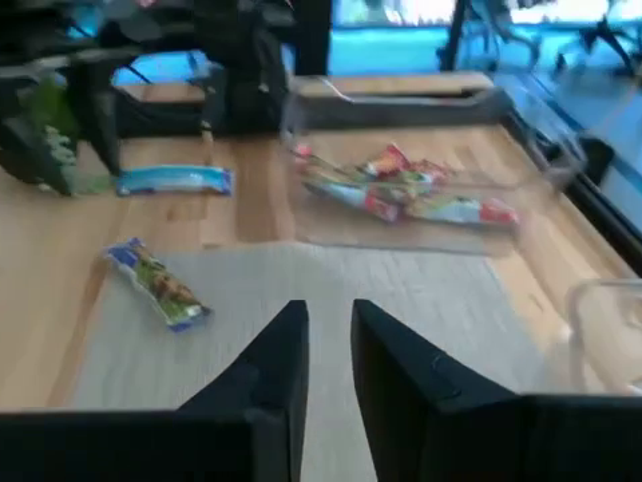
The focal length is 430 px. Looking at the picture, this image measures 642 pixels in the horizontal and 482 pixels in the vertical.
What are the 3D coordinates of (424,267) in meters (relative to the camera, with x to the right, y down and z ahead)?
(0.096, 0.025, 0.419)

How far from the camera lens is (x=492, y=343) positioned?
36.0cm

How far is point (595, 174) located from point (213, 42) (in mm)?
476

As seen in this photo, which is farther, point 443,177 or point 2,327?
point 443,177

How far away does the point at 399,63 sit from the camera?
2875 mm

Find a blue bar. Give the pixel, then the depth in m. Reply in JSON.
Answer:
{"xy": [173, 181], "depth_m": 0.486}

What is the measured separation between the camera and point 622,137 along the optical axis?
240.7 centimetres

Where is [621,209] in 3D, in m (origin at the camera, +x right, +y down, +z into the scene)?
(0.308, -0.032, 0.472)

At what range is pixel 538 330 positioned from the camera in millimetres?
372

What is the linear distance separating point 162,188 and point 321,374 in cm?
29.1

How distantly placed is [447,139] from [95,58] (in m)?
0.455

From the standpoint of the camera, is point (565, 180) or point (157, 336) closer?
point (157, 336)

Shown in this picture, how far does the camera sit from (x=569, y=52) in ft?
10.490

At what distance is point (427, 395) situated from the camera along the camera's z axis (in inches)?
2.43

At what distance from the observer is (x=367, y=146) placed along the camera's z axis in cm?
57.8

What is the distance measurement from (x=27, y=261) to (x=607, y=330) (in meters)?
0.526

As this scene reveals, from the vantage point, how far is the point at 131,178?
0.485 metres

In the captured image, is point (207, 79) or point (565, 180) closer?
point (565, 180)
